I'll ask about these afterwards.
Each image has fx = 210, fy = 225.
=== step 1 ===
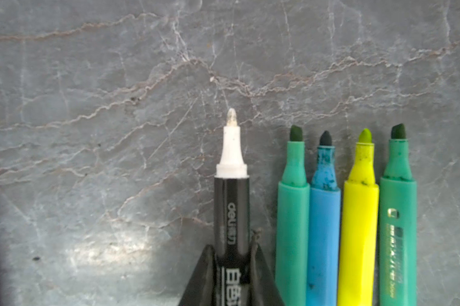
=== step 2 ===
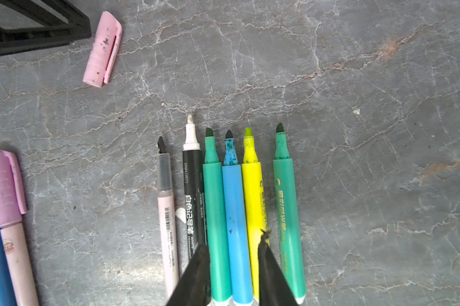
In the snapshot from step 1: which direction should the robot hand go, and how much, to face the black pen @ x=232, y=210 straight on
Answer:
0.1 cm to the right and 2.8 cm up in the gripper's frame.
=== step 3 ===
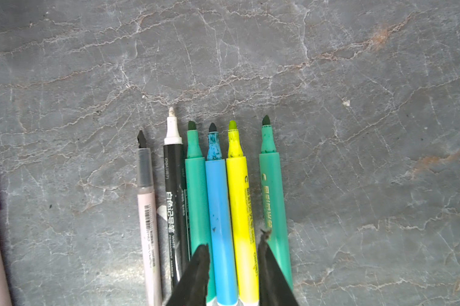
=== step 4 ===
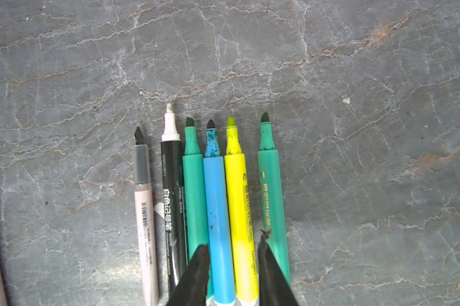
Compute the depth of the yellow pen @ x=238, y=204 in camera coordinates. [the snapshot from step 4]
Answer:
It's 14.2 cm away.
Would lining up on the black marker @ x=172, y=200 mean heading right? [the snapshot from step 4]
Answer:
no
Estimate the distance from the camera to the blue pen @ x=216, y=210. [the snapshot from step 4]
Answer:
Maybe 14.1 cm.
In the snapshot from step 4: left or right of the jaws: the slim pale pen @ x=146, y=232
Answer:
Left!
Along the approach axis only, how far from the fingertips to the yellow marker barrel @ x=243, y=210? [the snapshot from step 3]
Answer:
4.5 cm from the fingertips.
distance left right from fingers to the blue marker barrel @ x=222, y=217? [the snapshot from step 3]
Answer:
0.5 cm to the left.
